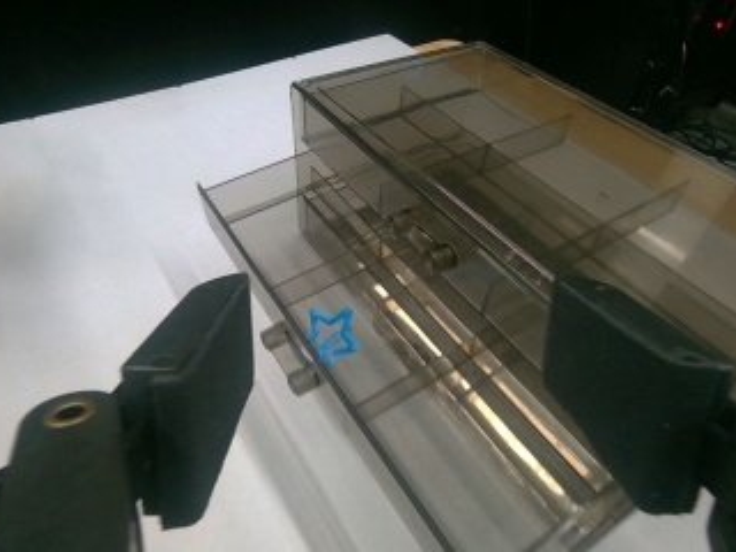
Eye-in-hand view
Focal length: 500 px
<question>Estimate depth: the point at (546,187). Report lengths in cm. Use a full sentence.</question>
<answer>The point at (546,187) is at a depth of 26.5 centimetres.</answer>
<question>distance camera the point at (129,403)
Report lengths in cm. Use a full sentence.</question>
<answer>Relative to the camera, the point at (129,403) sits at a depth of 6.7 centimetres.</answer>
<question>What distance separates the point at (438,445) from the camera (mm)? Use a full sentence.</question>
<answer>The range from the camera to the point at (438,445) is 238 millimetres.</answer>
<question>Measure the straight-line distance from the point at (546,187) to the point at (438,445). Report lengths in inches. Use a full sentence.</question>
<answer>A straight line from the point at (546,187) to the point at (438,445) would be 5.6 inches long.</answer>
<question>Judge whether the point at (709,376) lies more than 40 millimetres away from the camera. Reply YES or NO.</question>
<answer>YES</answer>
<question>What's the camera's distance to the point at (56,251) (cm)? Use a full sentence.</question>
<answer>Relative to the camera, the point at (56,251) sits at a depth of 31.4 centimetres.</answer>
